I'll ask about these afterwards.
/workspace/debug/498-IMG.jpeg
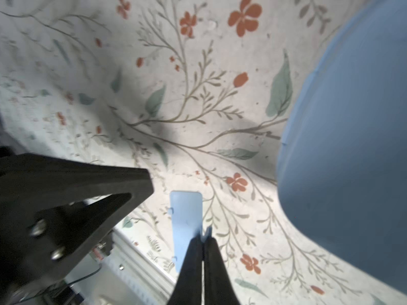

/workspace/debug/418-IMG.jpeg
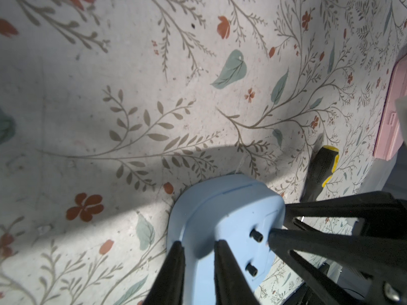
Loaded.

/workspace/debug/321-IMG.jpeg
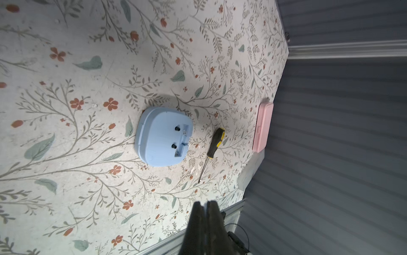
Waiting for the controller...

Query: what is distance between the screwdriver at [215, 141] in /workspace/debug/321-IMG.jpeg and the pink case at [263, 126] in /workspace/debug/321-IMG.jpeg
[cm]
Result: 29.3cm.
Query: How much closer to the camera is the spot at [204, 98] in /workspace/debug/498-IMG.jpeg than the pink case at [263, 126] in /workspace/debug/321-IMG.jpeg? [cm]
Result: 45.7cm.
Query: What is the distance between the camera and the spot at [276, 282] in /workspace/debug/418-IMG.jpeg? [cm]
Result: 28.0cm.
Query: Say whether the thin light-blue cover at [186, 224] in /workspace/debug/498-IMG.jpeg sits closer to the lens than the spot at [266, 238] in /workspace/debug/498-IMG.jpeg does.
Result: Yes.
